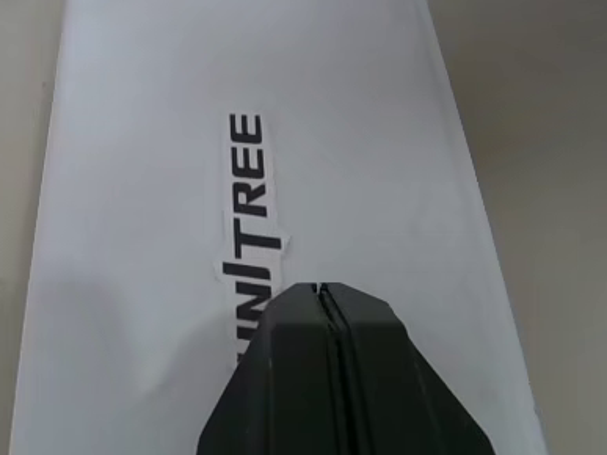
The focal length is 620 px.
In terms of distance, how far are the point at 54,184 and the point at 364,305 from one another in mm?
72

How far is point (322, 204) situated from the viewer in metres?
0.113

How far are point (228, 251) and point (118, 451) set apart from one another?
38 millimetres

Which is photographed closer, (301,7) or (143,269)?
(143,269)

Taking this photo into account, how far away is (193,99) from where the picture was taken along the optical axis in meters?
0.128

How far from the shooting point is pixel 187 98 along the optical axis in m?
0.128

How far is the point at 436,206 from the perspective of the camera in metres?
0.112

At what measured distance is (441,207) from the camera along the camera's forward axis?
0.112 meters

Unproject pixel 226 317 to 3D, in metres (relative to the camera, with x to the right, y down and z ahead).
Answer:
(-0.013, 0.015, 0.101)

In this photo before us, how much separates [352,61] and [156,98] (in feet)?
0.136

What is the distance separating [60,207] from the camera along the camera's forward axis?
116mm

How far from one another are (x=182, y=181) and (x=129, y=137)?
16mm

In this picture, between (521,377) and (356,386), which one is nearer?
(356,386)

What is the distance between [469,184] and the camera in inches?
4.53

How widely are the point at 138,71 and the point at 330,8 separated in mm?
44

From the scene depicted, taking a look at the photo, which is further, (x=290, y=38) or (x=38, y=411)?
(x=290, y=38)

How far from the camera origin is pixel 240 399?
0.215 ft

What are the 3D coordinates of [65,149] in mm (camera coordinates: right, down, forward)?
(-48, -16, 124)

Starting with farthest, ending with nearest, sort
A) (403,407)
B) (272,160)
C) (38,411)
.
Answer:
(272,160)
(38,411)
(403,407)

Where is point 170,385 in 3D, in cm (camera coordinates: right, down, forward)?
(-2.1, 2.5, 9.6)

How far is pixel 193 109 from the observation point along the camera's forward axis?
127 millimetres

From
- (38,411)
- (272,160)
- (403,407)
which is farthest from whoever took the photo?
(272,160)
